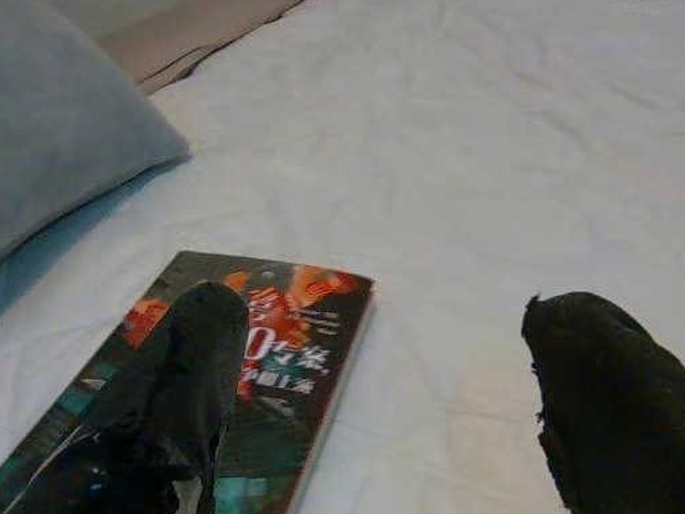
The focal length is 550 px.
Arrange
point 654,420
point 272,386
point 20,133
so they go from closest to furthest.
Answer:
point 654,420 → point 272,386 → point 20,133

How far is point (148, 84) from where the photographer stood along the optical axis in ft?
2.195

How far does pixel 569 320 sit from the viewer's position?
0.285 feet

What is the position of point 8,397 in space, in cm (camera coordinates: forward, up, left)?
(29.7, -7.7, 18.1)

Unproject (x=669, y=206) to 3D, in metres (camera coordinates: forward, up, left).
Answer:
(0.436, 0.040, -0.262)

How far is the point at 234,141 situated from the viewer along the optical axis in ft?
1.778

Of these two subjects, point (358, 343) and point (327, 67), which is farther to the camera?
point (327, 67)

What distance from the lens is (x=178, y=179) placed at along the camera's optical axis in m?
0.486

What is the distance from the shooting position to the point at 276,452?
0.259m

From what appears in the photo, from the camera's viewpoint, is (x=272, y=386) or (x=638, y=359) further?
(x=272, y=386)

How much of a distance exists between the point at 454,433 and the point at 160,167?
35.9 cm

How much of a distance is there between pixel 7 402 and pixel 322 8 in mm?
798

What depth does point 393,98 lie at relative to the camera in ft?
2.019

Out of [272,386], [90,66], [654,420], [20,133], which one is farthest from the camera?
[90,66]

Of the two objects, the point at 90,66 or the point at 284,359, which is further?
the point at 90,66

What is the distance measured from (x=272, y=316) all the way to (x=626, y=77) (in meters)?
0.554

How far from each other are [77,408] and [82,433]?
25.1 centimetres

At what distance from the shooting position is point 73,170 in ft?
1.298

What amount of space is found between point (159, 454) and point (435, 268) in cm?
32.5

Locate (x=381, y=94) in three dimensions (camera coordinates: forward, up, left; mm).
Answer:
(623, 182, -44)

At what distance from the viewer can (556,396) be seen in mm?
90

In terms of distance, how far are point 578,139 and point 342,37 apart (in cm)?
40.1

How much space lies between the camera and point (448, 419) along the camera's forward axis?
280 mm
